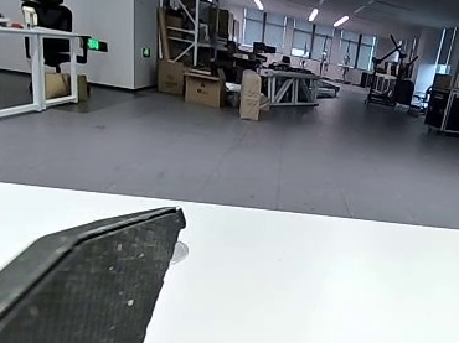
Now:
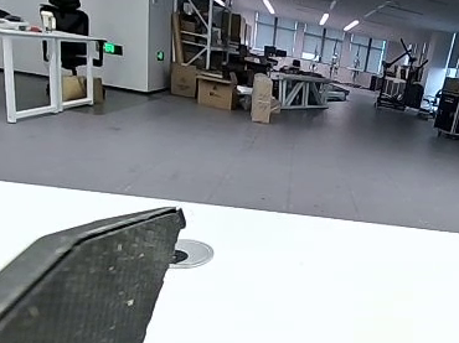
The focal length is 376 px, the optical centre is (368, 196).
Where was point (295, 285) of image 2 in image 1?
[271, 282]
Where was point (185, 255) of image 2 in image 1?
hidden
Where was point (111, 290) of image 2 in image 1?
on the gripper
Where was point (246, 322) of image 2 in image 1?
[217, 321]
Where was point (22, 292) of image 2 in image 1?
on the gripper
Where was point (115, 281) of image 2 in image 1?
on the gripper
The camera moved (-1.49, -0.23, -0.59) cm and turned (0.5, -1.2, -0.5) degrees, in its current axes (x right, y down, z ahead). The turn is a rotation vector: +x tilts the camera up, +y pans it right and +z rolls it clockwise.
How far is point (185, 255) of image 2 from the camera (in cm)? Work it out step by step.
Match in image 1: hidden, so can't triangulate
Depth by eye ≈ 38.7 cm
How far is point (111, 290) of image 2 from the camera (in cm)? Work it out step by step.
Match in image 1: it moves with the camera, so can't triangulate
Depth by eye ≈ 7.5 cm
